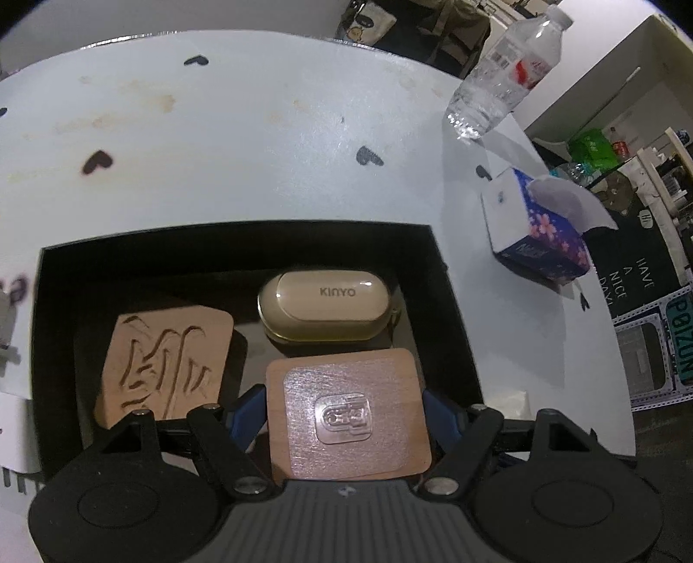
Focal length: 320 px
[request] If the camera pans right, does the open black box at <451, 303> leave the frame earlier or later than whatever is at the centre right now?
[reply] later
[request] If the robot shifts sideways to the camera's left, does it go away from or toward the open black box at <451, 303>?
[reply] away from
